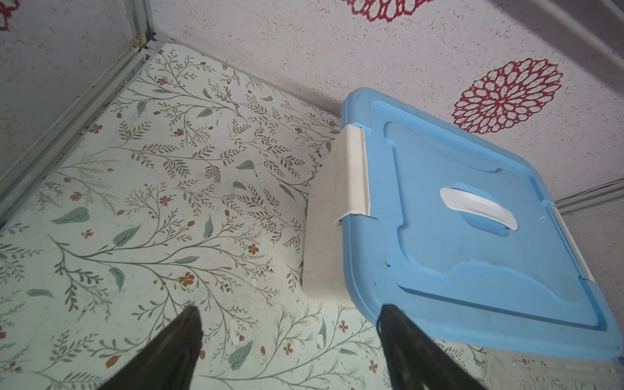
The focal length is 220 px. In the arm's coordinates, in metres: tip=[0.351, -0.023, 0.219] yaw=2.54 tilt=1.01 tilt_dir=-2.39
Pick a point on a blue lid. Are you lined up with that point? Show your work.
Blue lid: pixel (471, 259)
Where the gripper would land if lowered straight down: (236, 322)
Gap right in the image ≈ 0.190 m
Gap up in the image ≈ 0.046 m
Image right, in the arm's axes = (cos(yaw), sin(yaw)) = (cos(2.54), sin(2.54)) = (-0.824, 0.566)
Image up, in the arm's axes = (-sin(yaw), cos(yaw)) = (-0.566, -0.824)
Move = gap right · image right + gap up · image up = 0.190 · (-0.824, 0.566) + 0.046 · (-0.566, -0.824) = (-0.183, 0.070) m
Target = tip + move = (0.351, -0.023) + (-0.183, 0.070) = (0.168, 0.047) m
Length of the move = √((-0.183)² + 0.070²) = 0.196 m
Lined up (within 0.02 m)? 0.196 ≥ 0.02, so no
